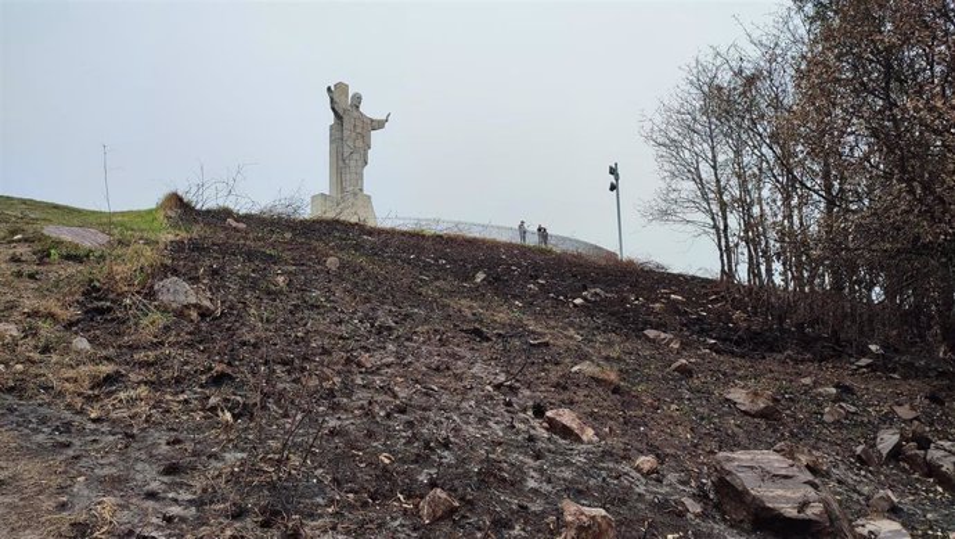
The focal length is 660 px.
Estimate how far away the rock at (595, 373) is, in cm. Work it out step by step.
Edge pixels: (571, 367), (619, 382)
Real size ≈ 37.7 cm
Size in the image = √((619 - 571)² + (382 - 367)²) = 50 px
Depth = focal length × real size / size in the image = 660 × 37.7 / 50 = 497.6 cm
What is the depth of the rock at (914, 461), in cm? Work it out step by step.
Edge pixels: (899, 450), (929, 470)
Real size ≈ 23.9 cm
Size in the image = √((929 - 899)² + (470 - 450)²) = 36 px
Depth = focal length × real size / size in the image = 660 × 23.9 / 36 = 438.2 cm
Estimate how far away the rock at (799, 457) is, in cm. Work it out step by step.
Edge pixels: (775, 444), (825, 472)
Real size ≈ 34.9 cm
Size in the image = √((825 - 775)² + (472 - 444)²) = 57 px
Depth = focal length × real size / size in the image = 660 × 34.9 / 57 = 404.1 cm
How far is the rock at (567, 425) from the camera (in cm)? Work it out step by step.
Edge pixels: (546, 411), (598, 441)
Real size ≈ 35.6 cm
Size in the image = √((598 - 546)² + (441 - 411)²) = 60 px
Depth = focal length × real size / size in the image = 660 × 35.6 / 60 = 391.6 cm
